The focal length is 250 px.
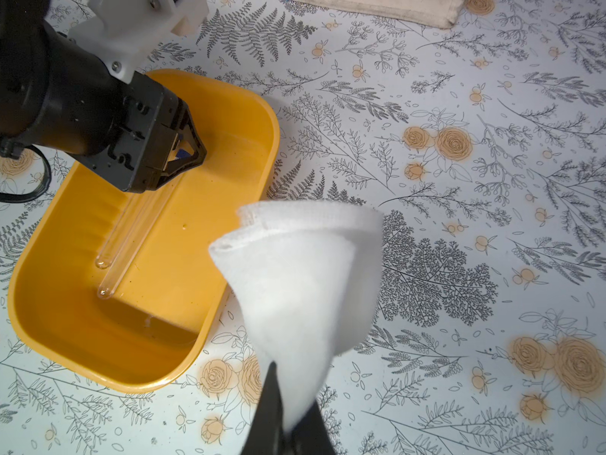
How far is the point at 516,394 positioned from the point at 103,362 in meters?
0.339

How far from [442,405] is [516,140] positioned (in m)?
0.269

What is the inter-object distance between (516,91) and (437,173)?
0.142 meters

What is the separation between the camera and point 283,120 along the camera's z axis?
0.982 ft

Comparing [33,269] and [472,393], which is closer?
[33,269]

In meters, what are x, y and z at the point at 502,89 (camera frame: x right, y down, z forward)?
(0.232, -0.151, 0.319)

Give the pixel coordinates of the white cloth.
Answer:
[302,276]

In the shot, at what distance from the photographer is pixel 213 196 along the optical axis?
0.269 metres

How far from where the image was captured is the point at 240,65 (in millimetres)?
318

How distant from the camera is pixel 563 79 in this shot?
1.066ft

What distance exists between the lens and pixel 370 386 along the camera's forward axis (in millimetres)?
230

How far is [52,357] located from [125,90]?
0.180 meters

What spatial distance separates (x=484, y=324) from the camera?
248mm

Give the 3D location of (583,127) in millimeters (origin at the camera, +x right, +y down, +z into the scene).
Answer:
(309, -103, 308)

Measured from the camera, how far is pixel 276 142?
21.5 centimetres

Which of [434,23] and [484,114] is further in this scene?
[434,23]

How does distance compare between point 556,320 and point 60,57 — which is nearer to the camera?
point 60,57

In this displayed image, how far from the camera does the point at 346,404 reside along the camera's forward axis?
225 millimetres
